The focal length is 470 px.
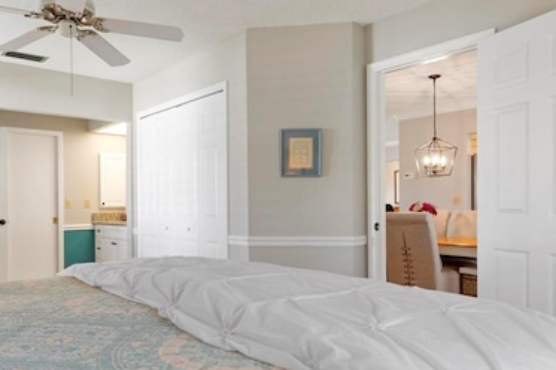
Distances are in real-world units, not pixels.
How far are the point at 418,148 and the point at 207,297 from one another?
5756mm

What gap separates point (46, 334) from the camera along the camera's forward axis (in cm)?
118

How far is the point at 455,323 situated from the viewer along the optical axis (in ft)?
3.59

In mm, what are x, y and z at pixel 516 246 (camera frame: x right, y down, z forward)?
(1286, 342, 2694)

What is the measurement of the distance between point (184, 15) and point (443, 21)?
1.73 meters

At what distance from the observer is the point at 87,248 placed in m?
5.91

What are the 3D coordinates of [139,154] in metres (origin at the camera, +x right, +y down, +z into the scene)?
(-1.48, -0.32, 4.91)

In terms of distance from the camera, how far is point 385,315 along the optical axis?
114cm

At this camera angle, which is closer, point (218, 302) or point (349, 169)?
point (218, 302)

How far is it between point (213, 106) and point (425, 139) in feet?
13.1

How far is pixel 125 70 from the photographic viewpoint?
14.8 ft

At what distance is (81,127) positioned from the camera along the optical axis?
19.7 feet

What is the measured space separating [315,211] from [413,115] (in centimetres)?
405

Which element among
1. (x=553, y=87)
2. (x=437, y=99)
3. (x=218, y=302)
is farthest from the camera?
(x=437, y=99)

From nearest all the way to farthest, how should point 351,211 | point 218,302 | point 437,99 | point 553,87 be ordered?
point 218,302 → point 553,87 → point 351,211 → point 437,99

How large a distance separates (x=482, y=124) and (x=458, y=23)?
72 cm

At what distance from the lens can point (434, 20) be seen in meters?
3.30

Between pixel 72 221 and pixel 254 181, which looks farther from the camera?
pixel 72 221

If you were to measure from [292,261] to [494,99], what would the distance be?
1698mm

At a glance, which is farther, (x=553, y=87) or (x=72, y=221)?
(x=72, y=221)

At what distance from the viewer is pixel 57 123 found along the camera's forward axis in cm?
578

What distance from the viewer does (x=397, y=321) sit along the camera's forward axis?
1108mm

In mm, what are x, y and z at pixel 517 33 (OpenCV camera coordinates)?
(1291, -817, 2745)
